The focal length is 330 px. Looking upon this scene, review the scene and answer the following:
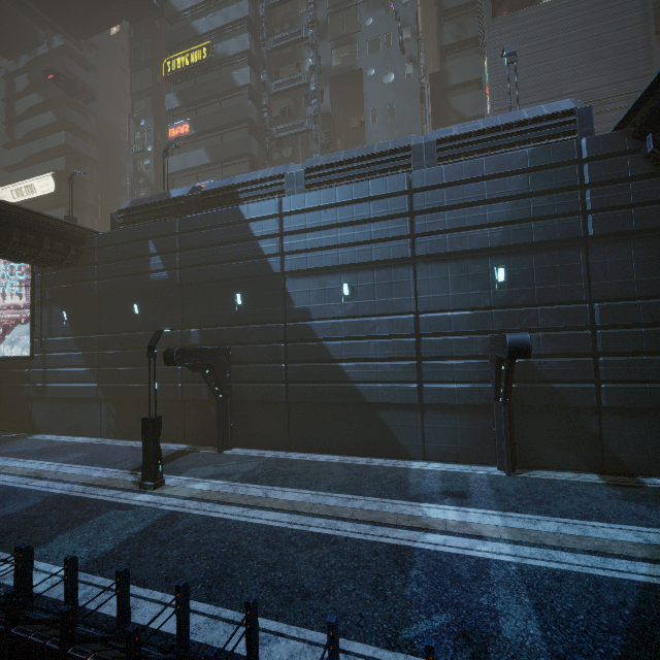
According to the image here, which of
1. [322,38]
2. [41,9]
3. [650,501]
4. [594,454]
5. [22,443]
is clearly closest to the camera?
[650,501]

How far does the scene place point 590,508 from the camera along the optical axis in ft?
30.0

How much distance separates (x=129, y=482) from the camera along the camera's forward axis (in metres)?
12.3

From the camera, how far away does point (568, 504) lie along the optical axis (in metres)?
9.42

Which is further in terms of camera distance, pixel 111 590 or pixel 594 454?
pixel 594 454

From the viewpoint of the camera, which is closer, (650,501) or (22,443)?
(650,501)

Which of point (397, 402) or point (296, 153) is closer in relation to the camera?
point (397, 402)

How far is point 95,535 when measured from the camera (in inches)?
344

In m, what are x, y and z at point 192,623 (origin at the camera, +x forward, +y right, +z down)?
(5.80, -2.42, 5.16)

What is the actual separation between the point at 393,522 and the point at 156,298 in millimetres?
16099

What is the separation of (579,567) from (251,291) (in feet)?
48.2

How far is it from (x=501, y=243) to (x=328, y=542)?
11619 mm

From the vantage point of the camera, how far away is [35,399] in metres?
20.9

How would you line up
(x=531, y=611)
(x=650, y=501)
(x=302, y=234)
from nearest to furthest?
1. (x=531, y=611)
2. (x=650, y=501)
3. (x=302, y=234)

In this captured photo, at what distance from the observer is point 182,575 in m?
7.04

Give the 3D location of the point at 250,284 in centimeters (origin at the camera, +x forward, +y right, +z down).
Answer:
(1623, -393, -226)

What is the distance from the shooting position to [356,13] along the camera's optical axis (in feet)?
93.0

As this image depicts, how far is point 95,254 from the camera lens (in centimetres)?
1944

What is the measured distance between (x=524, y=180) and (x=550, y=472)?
10690mm

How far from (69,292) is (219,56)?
79.5ft

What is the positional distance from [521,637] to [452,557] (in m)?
2.07

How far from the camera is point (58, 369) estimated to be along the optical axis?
791 inches

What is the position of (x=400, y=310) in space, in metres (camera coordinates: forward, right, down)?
(13.88, 2.97, -0.80)
